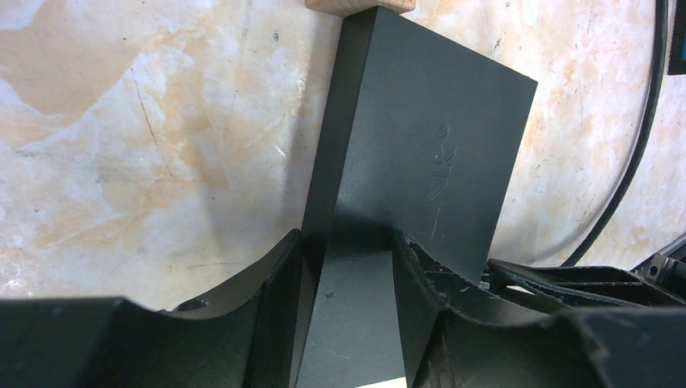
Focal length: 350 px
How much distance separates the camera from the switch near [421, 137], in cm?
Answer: 14.3
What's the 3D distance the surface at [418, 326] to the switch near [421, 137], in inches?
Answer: 3.1
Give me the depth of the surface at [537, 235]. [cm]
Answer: 25.1
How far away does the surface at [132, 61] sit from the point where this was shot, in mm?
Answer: 111
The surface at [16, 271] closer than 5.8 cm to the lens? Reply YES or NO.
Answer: NO
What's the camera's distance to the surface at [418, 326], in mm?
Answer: 90
